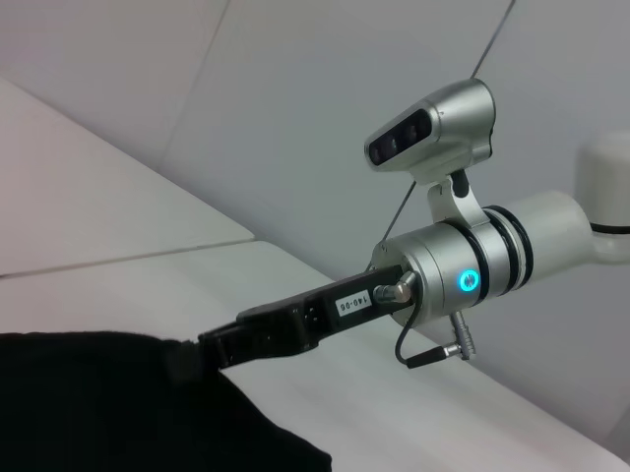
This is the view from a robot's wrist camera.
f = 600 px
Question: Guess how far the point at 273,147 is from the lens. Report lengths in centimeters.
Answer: 93 centimeters

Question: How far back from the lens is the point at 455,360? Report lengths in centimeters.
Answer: 81 centimeters

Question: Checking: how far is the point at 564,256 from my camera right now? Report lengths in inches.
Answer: 17 inches

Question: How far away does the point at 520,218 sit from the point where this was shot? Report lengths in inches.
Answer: 17 inches

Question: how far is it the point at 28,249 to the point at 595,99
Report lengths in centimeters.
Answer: 70 centimeters

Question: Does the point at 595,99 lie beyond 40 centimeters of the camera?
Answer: yes

